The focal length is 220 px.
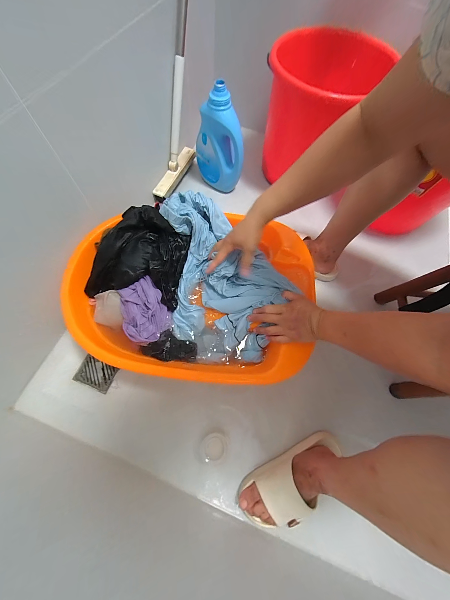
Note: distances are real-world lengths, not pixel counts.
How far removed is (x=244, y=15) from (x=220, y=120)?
395 mm

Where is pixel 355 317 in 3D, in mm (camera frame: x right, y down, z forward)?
(209, 28, 356)

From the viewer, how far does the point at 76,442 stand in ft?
1.500

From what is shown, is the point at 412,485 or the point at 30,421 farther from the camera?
the point at 30,421

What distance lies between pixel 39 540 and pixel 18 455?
6.40 inches

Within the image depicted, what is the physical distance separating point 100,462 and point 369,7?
3.912 ft

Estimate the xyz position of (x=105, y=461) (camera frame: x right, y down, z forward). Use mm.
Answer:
(-247, 330, 443)

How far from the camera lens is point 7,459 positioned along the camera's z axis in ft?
1.315

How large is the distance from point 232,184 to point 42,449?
0.875 metres

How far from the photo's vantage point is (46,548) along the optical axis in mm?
313

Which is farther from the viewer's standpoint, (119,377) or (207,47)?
(207,47)

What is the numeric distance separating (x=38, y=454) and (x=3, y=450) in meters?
0.061

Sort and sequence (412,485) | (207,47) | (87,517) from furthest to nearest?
(207,47)
(87,517)
(412,485)

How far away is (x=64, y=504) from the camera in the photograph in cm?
36.7

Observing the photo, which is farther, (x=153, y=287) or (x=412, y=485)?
(x=153, y=287)

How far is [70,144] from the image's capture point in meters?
0.640

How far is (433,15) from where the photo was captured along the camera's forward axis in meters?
0.191

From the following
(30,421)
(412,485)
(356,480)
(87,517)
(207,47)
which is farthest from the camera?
(207,47)

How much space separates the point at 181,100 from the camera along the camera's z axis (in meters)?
0.683

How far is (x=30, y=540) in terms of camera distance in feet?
1.043

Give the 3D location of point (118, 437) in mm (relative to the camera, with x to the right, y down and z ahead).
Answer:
(-235, 301, 473)

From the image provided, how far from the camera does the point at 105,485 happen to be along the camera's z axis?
405 millimetres

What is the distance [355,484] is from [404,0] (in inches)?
39.56
